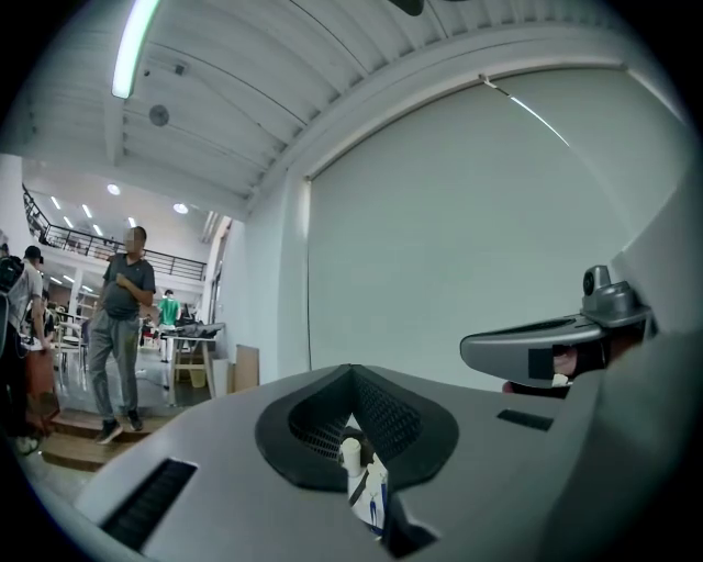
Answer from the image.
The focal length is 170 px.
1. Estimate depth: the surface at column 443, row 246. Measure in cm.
roughly 65.1cm
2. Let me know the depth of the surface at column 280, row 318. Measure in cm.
roughly 101.2cm
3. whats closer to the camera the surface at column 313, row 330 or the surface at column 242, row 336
the surface at column 313, row 330
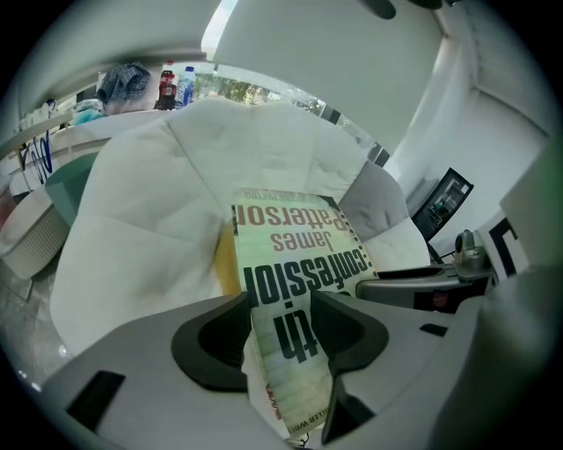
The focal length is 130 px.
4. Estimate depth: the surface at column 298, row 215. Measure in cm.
roughly 17.1cm
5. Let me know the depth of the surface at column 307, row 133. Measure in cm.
roughly 39.1cm
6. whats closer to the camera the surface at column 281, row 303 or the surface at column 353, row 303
the surface at column 353, row 303
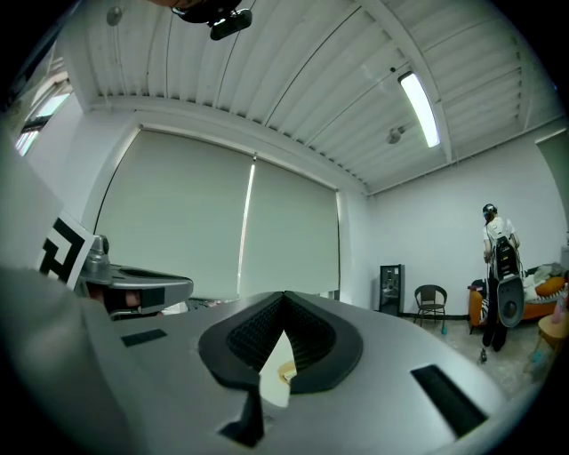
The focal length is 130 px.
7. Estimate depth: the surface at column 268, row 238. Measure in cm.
roughly 166.0cm
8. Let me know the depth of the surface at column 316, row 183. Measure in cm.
roughly 234.9cm
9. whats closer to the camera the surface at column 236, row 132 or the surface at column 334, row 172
the surface at column 236, row 132
